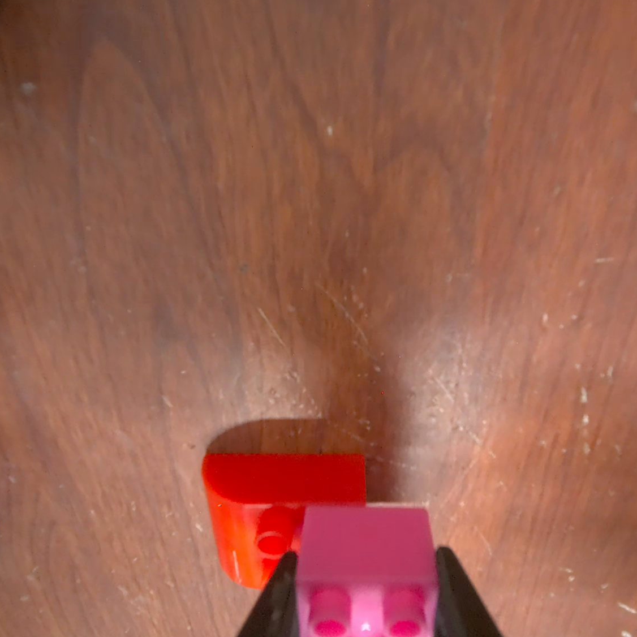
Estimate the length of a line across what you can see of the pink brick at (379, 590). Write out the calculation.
Actual span ~ 2.9 cm
Edges: (297, 590), (437, 590)
Span in pixels = 437 - 297 = 140 px
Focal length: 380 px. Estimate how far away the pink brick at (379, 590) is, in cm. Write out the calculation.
Distance from the camera = focal length * actual span / span in pixels = 380 * 2.9 / 140 = 7.9 cm
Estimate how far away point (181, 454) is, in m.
0.119
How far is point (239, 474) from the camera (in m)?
0.108
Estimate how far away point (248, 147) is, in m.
0.085
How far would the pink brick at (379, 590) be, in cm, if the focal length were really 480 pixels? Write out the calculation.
Distance from the camera = focal length * actual span / span in pixels = 480 * 2.9 / 140 = 9.9 cm
